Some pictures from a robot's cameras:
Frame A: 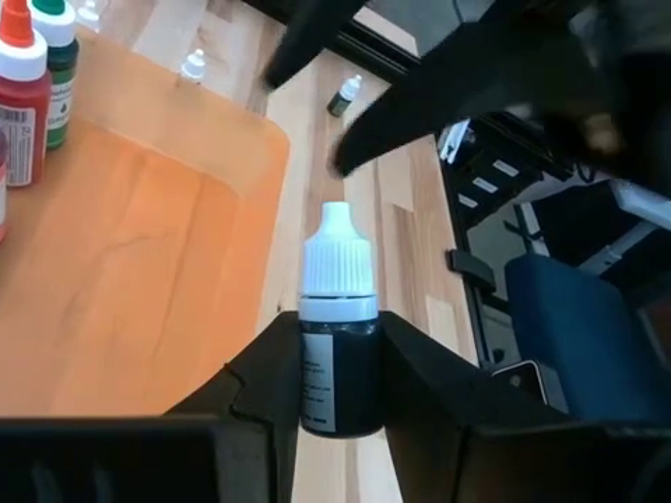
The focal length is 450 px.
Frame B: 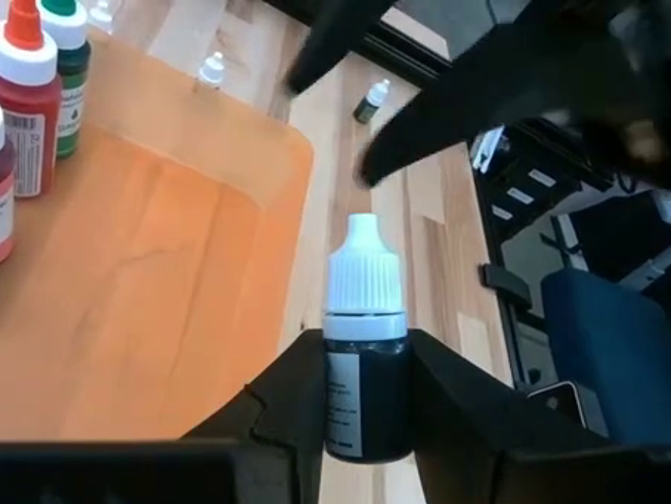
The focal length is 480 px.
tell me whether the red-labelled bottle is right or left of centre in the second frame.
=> left
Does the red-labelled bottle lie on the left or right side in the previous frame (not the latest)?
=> left
